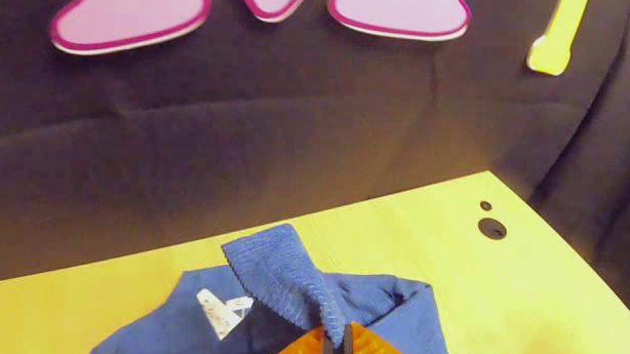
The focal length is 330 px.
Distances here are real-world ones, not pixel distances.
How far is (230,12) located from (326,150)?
0.206 meters

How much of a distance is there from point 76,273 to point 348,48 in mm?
496

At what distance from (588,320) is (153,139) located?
0.640 meters

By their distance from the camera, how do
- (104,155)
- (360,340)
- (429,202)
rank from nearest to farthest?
1. (360,340)
2. (104,155)
3. (429,202)

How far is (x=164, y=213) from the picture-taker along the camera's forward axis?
34.9 centimetres

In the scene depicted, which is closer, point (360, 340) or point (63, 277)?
point (360, 340)

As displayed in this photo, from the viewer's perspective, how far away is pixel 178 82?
9.48 inches

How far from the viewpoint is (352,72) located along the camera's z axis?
292 mm

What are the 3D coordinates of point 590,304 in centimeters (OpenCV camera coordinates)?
(44.8, 22.2, 35.4)

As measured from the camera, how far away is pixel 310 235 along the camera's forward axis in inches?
18.54

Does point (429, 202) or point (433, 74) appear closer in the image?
point (433, 74)

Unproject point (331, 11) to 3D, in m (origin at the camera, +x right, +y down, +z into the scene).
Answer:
(0.011, -0.149, 0.229)

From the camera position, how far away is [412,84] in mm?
329

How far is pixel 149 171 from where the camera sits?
0.294 meters

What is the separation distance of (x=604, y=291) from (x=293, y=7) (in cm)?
65.3

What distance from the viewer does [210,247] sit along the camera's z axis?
1.418 feet

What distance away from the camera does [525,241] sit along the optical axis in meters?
0.477
